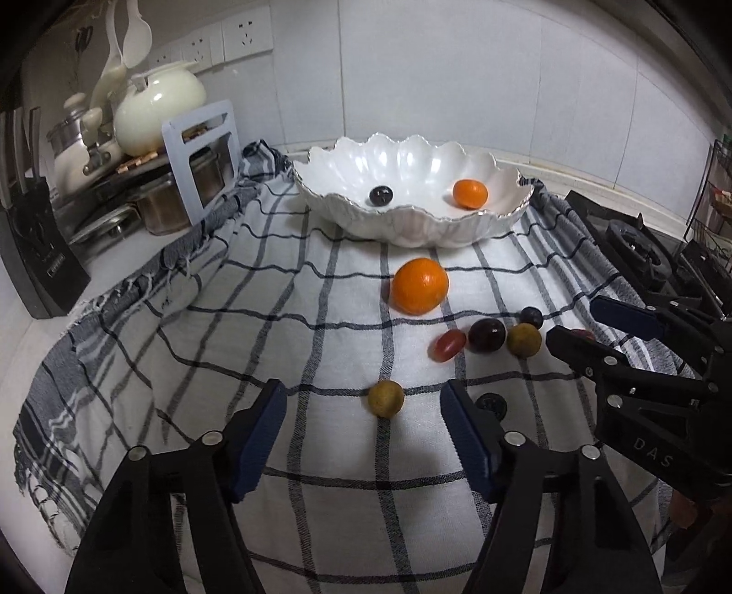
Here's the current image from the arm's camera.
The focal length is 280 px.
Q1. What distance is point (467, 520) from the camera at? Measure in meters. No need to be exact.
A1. 0.12 meters

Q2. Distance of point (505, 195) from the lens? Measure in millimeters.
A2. 304 millimeters

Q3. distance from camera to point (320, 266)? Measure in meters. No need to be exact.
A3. 0.27 meters

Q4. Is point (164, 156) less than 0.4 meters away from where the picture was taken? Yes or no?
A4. Yes

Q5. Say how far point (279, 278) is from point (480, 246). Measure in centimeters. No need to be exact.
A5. 22 centimeters

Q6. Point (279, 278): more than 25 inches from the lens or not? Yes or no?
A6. No

